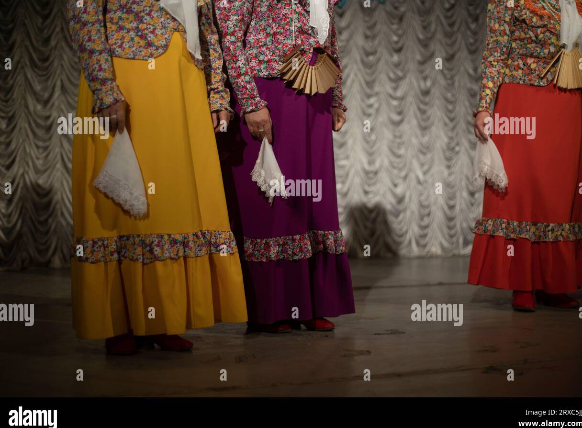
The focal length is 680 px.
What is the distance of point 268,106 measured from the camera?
2946 millimetres

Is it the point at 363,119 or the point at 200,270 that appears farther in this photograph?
the point at 363,119

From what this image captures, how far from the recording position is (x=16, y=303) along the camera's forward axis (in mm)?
3910

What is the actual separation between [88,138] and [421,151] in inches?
182

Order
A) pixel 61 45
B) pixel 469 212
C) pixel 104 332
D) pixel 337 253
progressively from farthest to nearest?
pixel 469 212 → pixel 61 45 → pixel 337 253 → pixel 104 332

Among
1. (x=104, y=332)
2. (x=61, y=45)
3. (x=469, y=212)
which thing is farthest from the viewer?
(x=469, y=212)

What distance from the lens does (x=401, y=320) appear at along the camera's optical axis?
3.28 m

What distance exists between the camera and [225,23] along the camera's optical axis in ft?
9.28

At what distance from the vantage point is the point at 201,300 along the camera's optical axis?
2545mm

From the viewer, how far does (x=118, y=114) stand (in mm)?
2382

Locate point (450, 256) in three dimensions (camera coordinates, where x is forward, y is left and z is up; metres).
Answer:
(6.67, -1.56, -0.42)

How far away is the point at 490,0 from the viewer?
3.64 m

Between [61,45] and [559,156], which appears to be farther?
[61,45]

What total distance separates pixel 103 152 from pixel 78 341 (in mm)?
877

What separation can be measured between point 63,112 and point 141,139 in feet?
11.6

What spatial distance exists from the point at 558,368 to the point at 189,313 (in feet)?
4.36

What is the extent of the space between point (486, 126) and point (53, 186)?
3717 millimetres

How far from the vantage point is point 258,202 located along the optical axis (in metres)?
2.94

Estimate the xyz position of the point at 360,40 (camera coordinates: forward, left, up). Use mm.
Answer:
(6407, -654, 1635)

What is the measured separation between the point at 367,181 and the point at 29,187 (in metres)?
3.03

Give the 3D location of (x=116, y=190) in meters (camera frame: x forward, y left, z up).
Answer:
(2.37, 0.61, 0.08)

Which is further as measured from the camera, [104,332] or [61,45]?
[61,45]

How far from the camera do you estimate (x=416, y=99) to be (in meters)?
6.60
